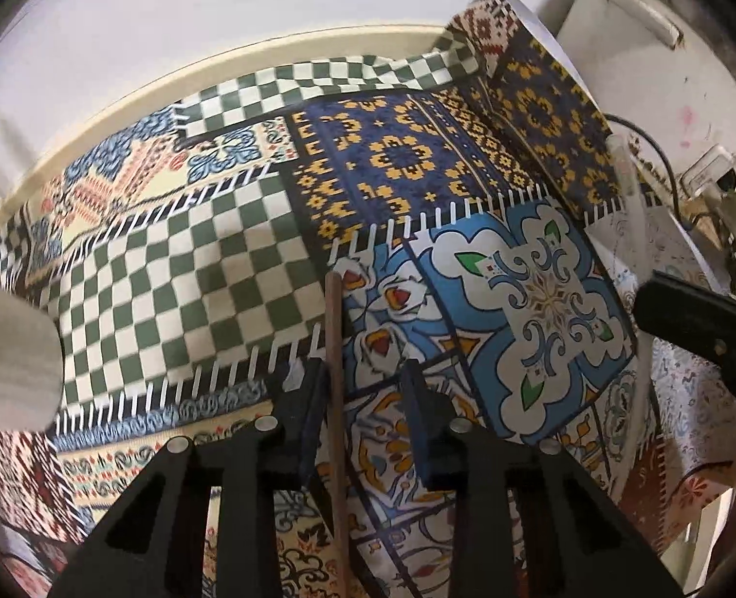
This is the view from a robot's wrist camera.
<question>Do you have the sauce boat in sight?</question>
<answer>nope</answer>
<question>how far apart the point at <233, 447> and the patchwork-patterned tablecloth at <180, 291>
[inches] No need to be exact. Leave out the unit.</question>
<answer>4</answer>
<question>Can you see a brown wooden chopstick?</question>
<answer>yep</answer>
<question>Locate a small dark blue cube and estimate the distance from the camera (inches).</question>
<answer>no small dark blue cube in view</answer>
